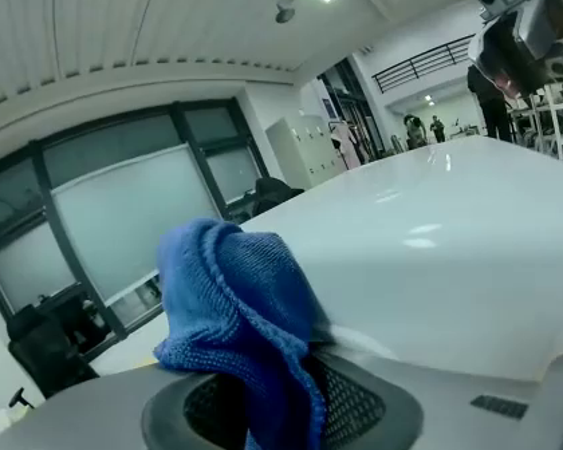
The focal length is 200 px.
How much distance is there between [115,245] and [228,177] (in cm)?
163.9

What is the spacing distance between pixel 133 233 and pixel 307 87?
394.4 centimetres

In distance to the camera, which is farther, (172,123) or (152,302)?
(172,123)

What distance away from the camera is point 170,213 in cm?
221.3

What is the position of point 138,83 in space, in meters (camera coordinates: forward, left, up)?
(1.659, 1.474, 1.517)

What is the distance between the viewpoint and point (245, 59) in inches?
97.75

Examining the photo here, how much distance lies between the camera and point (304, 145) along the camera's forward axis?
8.711ft

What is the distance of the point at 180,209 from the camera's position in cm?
229.2

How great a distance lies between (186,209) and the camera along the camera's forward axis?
2.345m

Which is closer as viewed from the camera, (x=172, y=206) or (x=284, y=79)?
(x=172, y=206)

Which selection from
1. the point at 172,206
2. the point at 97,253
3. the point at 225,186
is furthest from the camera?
the point at 225,186

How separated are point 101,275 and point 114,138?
5.046ft

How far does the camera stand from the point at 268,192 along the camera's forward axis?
1111mm

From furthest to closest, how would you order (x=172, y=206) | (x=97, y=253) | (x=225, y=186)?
1. (x=225, y=186)
2. (x=172, y=206)
3. (x=97, y=253)

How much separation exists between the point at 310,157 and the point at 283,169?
42.1 cm

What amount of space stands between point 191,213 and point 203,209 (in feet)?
0.545

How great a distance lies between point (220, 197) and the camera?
255.3 centimetres

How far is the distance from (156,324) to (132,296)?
403 millimetres

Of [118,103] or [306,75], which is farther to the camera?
[306,75]

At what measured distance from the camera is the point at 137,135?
81.38 inches

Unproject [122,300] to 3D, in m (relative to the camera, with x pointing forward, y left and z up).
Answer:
(1.712, 1.671, -0.763)

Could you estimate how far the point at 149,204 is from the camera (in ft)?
6.754

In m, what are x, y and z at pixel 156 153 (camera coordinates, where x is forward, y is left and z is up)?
(2.140, 1.471, 0.873)
